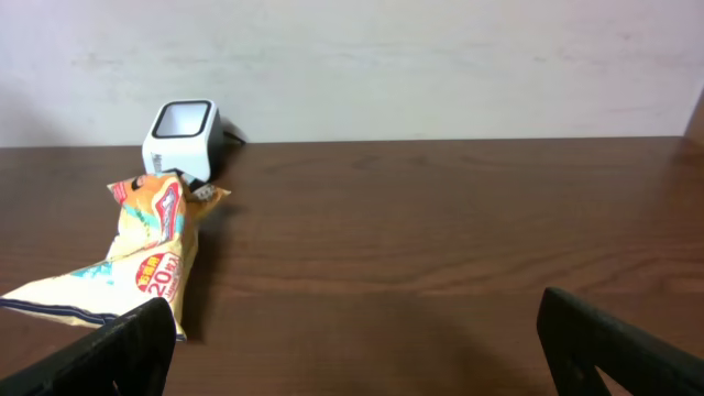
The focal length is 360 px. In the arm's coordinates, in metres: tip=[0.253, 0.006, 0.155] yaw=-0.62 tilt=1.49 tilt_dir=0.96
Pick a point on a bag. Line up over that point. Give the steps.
Bag: pixel (139, 259)
Where the gripper would land: below the picture
Error right in the picture: about -0.169 m
Error up in the picture: about 0.151 m
Picture right, in the arm's axes = (cos(yaw), sin(yaw)) = (cos(-0.62), sin(-0.62)) = (0.814, -0.581)
Picture up, in the arm's axes = (-sin(yaw), cos(yaw)) = (0.581, 0.814)
Move = error right * picture right + error up * picture up = -0.169 * (0.814, -0.581) + 0.151 * (0.581, 0.814) = (-0.050, 0.221) m
New position = tip + move = (0.253, 0.006) + (-0.050, 0.221) = (0.203, 0.227) m
Length of the move = sqrt((-0.050)^2 + 0.221^2) = 0.227 m
Already lined up (within 0.02 m)? 0.227 >= 0.02, so no
